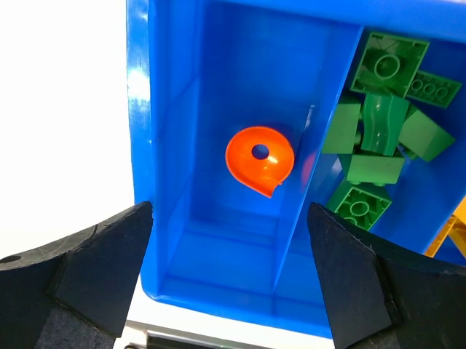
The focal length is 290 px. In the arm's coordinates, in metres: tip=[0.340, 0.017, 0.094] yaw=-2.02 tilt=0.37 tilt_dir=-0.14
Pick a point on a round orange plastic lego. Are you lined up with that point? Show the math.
Round orange plastic lego: at (260, 160)
Where the gripper would land: (242, 154)
Offset right in the image ≈ 0.012 m
Offset up in the image ≈ -0.005 m
Image right, in the arm's axes = (cos(yaw), sin(yaw)) = (cos(-2.02), sin(-2.02)) = (-0.434, -0.901)
Image up, in the arm's axes = (-sin(yaw), cos(yaw)) = (0.901, -0.434)
Move = offset right * image right + offset up * image up = 0.012 * (-0.434, -0.901) + (-0.005) * (0.901, -0.434) = (-0.010, -0.009) m
New position = tip + move = (0.340, 0.017) + (-0.010, -0.009) = (0.330, 0.008) m
Distance to move = sqrt((-0.010)^2 + (-0.009)^2) = 0.013 m
Lined up (within 0.02 m)? 0.013 < 0.02, so yes
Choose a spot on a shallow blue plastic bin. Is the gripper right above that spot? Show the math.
Shallow blue plastic bin: at (138, 108)
Where the gripper would land: (242, 154)
Offset right in the image ≈ -0.039 m
Offset up in the image ≈ 0.052 m
Image right, in the arm's axes = (cos(yaw), sin(yaw)) = (cos(-2.02), sin(-2.02)) = (-0.434, -0.901)
Image up, in the arm's axes = (-sin(yaw), cos(yaw)) = (0.901, -0.434)
Move = offset right * image right + offset up * image up = -0.039 * (-0.434, -0.901) + 0.052 * (0.901, -0.434) = (0.064, 0.013) m
New position = tip + move = (0.340, 0.017) + (0.064, 0.013) = (0.404, 0.030) m
Distance to move = sqrt(0.064^2 + 0.013^2) = 0.065 m
Lined up (within 0.02 m)? 0.065 >= 0.02, so no
